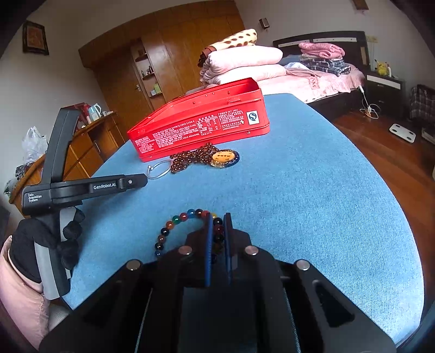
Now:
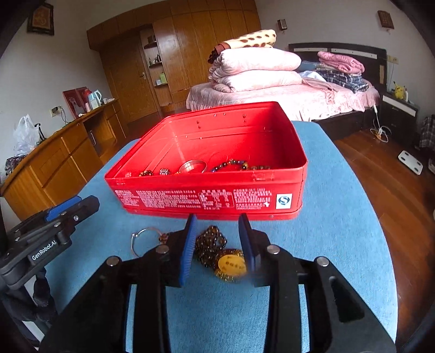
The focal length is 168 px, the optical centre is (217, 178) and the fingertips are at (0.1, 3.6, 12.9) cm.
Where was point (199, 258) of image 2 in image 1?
[199, 160]
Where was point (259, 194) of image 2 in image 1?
[235, 114]
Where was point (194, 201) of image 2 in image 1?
[194, 130]
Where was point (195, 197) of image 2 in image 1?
[195, 126]
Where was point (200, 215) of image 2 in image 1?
[199, 142]
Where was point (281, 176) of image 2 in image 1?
[245, 98]
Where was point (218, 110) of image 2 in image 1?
[208, 91]
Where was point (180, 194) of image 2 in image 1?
[184, 126]
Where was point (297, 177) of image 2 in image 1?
[256, 96]
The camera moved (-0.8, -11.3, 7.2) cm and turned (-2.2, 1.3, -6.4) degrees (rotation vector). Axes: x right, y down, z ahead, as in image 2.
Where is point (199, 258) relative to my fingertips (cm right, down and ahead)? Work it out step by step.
Match in image 1: (199, 160)
Lens distortion: too large to triangulate
Depth ≈ 14.7 cm
Right of the camera ≈ -1.8 cm
Down from the camera ≈ 7.7 cm
Offset = (right, down, depth) - fingertips = (-1.8, 7.7, 14.7) - (0.1, 3.6, 12.9) = (-1.9, 4.1, 1.8) cm
Between the fingers? no
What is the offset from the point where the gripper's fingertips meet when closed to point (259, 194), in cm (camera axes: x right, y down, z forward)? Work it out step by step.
Match in image 1: (235, 114)
Lens distortion: too large to triangulate
Depth ≈ 15.2 cm
Right of the camera = (x - centre x) · depth / focal length = (259 - 217) · 15.2 / 168 = 3.8 cm
Down from the camera = (y - centre y) · depth / focal length = (194 - 178) · 15.2 / 168 = 1.4 cm
Offset = (right, down, depth) - fingertips = (3.8, 1.4, 15.2) - (0.1, 3.6, 12.9) = (3.7, -2.2, 2.3) cm
Between the fingers? no
